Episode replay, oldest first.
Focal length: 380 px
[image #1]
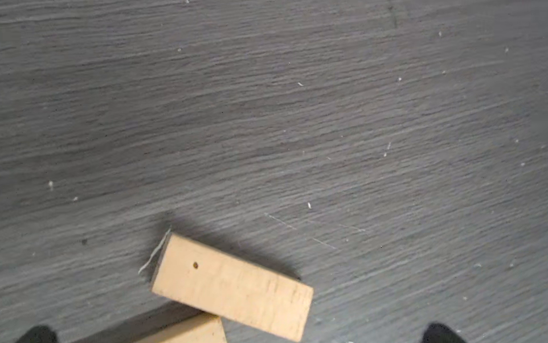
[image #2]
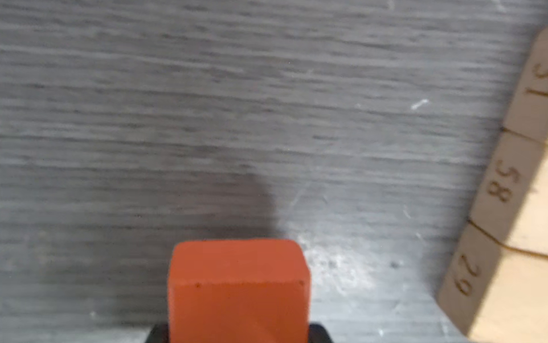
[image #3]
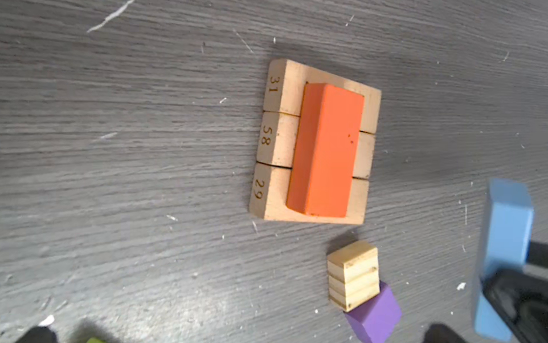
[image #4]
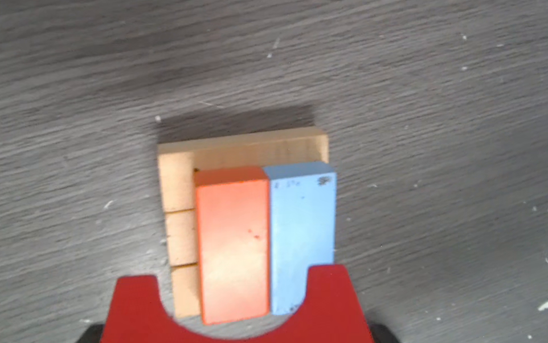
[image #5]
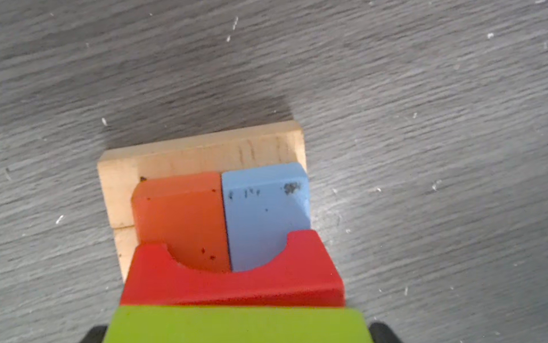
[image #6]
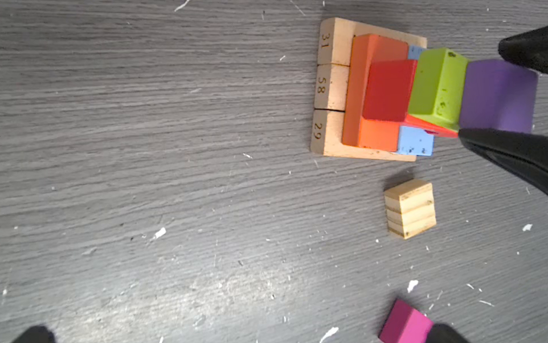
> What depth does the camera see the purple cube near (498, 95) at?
0.178 m
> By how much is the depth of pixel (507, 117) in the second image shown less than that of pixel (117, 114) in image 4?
0.052 m
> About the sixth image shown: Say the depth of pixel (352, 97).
0.223 m
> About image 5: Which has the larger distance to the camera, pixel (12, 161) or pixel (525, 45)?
pixel (525, 45)
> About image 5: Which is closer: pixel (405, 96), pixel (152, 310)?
pixel (152, 310)
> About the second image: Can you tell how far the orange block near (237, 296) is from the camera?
0.077 m
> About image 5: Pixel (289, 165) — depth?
0.138 m
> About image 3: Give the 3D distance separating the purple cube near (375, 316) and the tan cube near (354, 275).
0.034 m
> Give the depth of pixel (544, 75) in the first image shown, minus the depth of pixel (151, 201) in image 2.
0.198 m
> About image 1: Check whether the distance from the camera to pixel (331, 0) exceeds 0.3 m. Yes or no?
no
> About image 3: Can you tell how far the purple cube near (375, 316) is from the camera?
0.255 m
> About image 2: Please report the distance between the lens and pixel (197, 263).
0.080 m
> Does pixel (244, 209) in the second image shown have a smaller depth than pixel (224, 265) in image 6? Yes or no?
yes
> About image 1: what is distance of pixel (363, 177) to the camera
0.230 m
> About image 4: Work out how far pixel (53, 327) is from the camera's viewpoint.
0.177 m
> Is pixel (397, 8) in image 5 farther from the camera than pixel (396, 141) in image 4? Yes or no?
no
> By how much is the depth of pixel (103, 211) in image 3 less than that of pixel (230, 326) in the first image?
0.044 m
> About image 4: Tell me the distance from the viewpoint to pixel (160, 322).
0.081 m
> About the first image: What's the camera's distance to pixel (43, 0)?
0.174 m
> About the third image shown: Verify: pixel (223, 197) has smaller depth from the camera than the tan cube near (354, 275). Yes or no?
yes
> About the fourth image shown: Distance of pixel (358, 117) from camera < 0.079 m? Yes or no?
no
